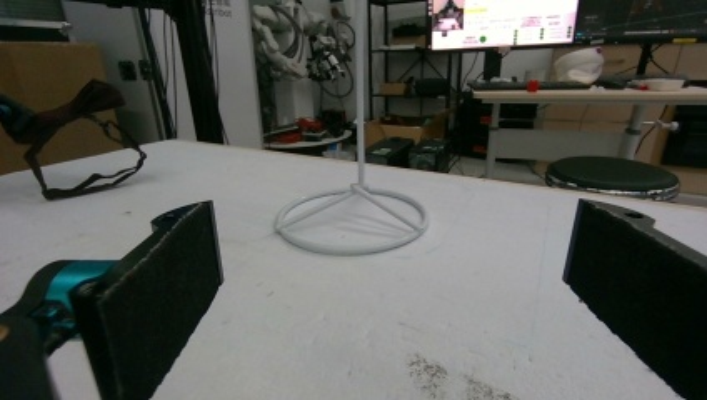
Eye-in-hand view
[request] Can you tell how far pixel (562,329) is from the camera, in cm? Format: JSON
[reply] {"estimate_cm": 19}
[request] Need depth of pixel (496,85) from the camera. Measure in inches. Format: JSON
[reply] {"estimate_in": 57}
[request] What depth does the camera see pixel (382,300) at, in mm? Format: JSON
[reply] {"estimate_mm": 220}
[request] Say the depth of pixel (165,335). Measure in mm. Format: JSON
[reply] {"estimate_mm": 67}
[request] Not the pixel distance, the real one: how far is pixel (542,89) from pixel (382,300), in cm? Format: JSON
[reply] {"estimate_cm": 143}
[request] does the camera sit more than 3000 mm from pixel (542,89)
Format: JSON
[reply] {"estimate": false}
